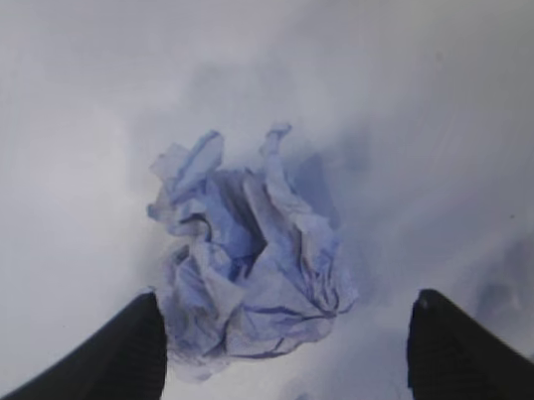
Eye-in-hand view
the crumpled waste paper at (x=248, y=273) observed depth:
0.12 meters
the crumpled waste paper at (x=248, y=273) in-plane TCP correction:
Left 0.01 meters; up 0.01 meters
